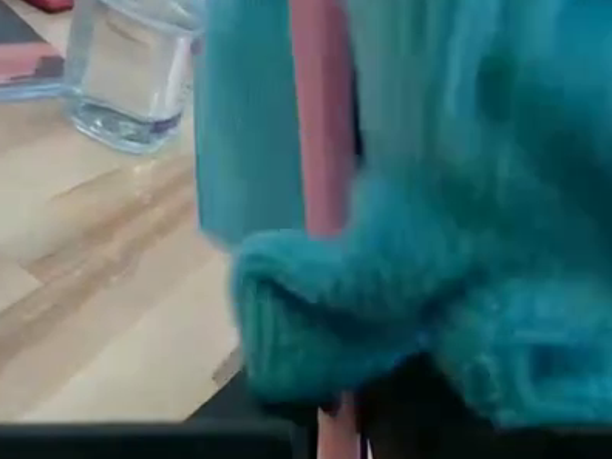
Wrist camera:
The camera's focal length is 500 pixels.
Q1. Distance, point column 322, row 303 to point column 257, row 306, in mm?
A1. ~9 millimeters

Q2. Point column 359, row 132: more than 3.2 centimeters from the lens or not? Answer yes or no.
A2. Yes

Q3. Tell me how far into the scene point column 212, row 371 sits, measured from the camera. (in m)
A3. ~0.245 meters

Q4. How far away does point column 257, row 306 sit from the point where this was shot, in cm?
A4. ~7.0 centimeters

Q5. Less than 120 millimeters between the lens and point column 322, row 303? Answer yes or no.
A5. Yes

